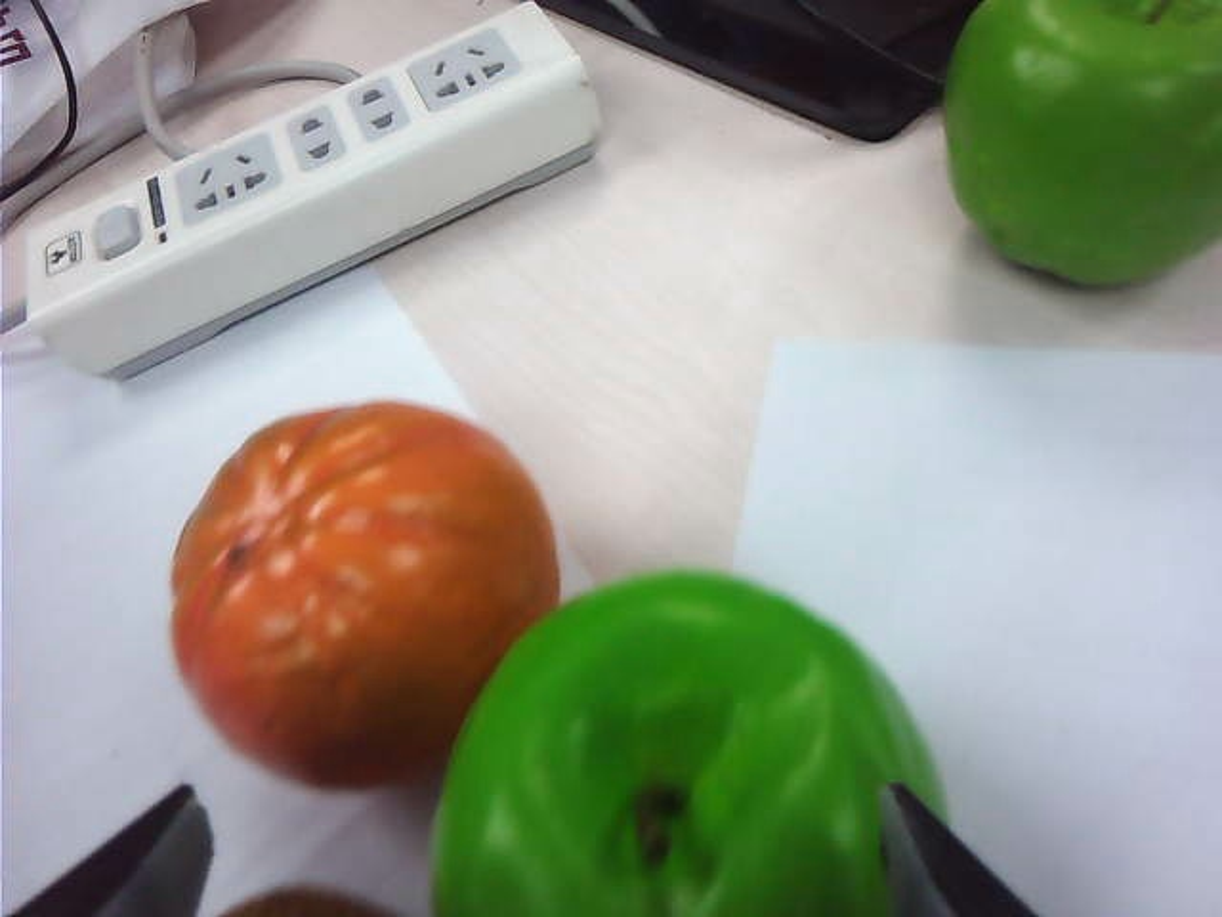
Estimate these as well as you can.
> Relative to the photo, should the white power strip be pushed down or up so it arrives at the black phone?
Up.
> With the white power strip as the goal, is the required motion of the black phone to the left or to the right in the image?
Left.
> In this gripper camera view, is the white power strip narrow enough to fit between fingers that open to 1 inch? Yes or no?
No.
